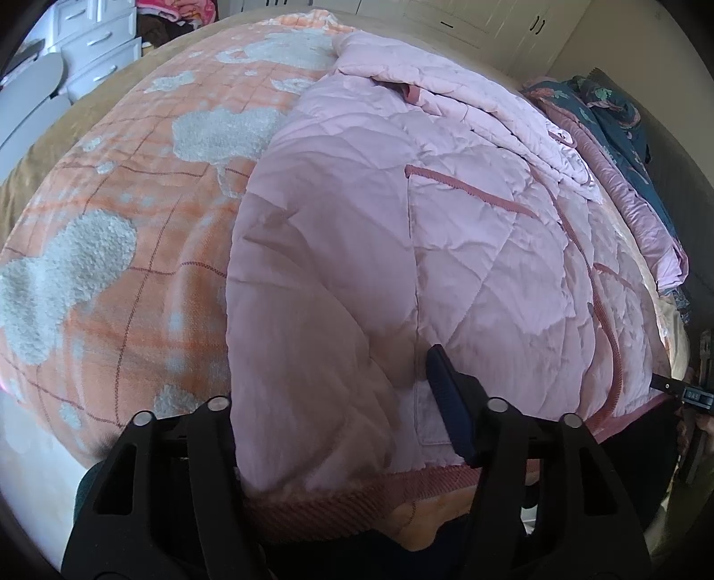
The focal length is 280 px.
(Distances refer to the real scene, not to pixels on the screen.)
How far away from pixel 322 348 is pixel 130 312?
0.098m

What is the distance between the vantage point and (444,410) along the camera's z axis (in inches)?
3.56

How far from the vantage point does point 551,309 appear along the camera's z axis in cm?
14.9

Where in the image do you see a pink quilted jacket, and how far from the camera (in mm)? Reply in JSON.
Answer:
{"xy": [446, 222], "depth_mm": 150}

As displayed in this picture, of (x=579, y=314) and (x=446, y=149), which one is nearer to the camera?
(x=579, y=314)

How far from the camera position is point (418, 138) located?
0.671 ft

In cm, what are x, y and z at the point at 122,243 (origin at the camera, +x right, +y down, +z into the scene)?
(-13.3, -2.3, 11.3)

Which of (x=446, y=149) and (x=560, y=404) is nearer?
(x=560, y=404)

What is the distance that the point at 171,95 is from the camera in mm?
194

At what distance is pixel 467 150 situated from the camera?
0.231 m

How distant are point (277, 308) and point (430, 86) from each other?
0.304m

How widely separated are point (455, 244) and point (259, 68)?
1.145ft

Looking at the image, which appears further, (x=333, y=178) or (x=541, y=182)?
(x=541, y=182)

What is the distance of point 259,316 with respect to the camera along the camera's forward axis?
0.276ft

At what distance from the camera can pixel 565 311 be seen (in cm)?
15.6

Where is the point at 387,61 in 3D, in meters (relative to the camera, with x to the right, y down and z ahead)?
(0.035, -0.255, 0.238)

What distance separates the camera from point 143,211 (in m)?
0.128

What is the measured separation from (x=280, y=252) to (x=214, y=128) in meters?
0.171

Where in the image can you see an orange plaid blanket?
(111,277)
